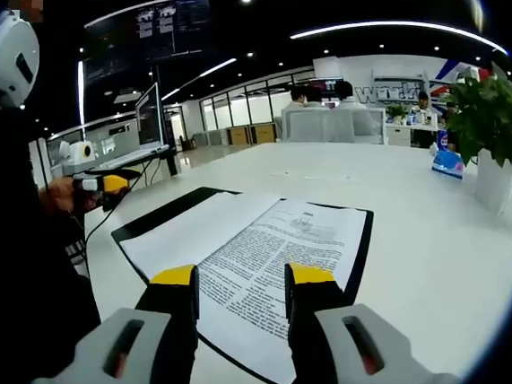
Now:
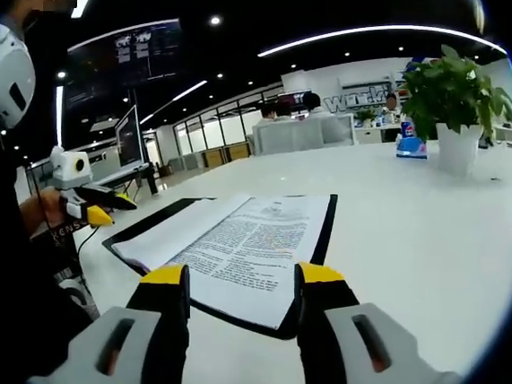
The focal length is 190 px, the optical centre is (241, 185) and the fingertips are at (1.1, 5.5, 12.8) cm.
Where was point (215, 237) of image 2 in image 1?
[234, 253]
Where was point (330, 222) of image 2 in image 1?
[364, 252]
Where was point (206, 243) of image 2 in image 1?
[223, 260]
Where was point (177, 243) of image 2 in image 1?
[191, 253]
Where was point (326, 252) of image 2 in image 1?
[358, 288]
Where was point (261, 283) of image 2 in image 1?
[281, 328]
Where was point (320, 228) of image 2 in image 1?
[354, 258]
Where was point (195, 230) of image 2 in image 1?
[211, 238]
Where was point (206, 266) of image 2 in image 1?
[221, 293]
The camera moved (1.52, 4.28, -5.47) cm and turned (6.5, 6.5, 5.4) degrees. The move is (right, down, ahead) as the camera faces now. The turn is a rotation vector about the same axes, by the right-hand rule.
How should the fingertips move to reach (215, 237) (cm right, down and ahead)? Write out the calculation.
Match in image 1: (234, 253)
Lens distortion: small
Corrected for the turn = (234, 253) rotated by (-6.5, -6.5, -5.4) degrees = (219, 281)
Parallax in y = 281 − 237 = 44 px
Pixels from centre = 281 − 185 = 96 px
Depth = (focal length × move down − pixels from centre × move ahead) ÷ parallax = (190 × 4.28 − 96 × (-5.47)) ÷ 44 = (813.2 − (-525.12)) ÷ 44 = 1338.32 ÷ 44 = 30.4 cm
Right of the camera ≈ -4.3 cm
Down from the camera ≈ 8.7 cm
Offset = (right, down, depth) − fingertips = (-4.3, 8.7, 30.4) − (1.1, 5.5, 12.8) = (-5.4, 3.2, 17.6) cm
Would closing now pinch that exact spot? no
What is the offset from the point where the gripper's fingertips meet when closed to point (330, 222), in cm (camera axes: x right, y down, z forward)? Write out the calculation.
Match in image 1: (364, 252)
Lens distortion: too large to triangulate
Estimated depth ≈ 26.6 cm
Right of the camera ≈ 13.8 cm
Down from the camera ≈ 5.9 cm
Offset = (right, down, depth) − fingertips = (13.8, 5.9, 26.6) − (1.1, 5.5, 12.8) = (12.7, 0.4, 13.8) cm
Would closing now pinch that exact spot? no
